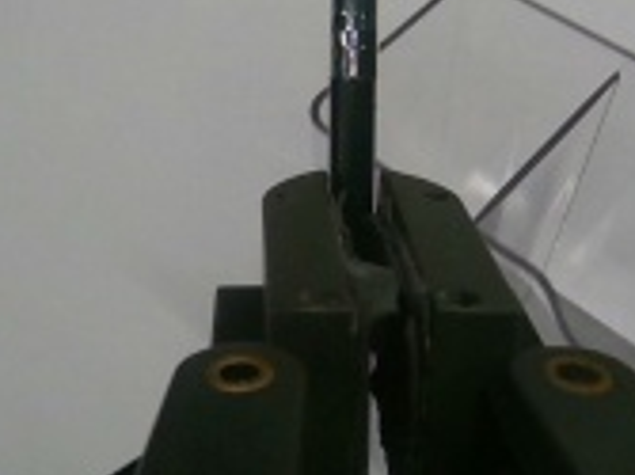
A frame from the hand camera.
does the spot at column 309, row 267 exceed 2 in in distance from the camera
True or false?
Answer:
True
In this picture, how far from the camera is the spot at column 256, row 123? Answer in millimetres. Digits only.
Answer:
310
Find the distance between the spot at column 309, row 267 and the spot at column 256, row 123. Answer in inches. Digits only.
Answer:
9.0
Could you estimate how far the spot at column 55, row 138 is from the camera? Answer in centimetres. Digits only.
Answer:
30.8
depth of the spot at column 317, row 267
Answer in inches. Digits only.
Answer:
3.4
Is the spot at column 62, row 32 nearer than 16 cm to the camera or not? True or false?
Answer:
False
